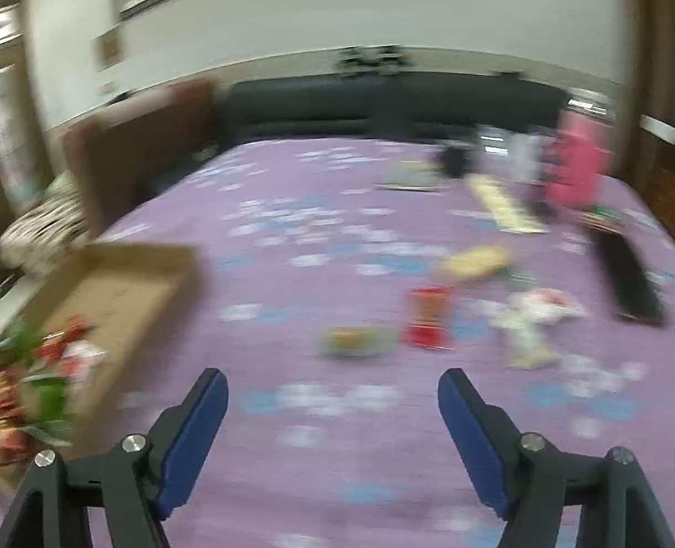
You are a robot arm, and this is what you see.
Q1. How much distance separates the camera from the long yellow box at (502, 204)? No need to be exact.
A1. 0.40 m from the camera.

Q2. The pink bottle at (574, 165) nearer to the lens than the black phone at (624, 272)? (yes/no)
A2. No.

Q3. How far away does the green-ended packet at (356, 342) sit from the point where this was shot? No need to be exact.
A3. Its depth is about 0.25 m.

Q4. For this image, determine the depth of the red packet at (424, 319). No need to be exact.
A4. Somewhere near 0.27 m.

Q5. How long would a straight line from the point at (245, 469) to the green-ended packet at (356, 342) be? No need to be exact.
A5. That's roughly 0.12 m.

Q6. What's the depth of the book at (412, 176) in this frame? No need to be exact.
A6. It's roughly 0.51 m from the lens.

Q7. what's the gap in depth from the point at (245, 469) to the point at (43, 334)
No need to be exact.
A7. Depth difference is 0.09 m.

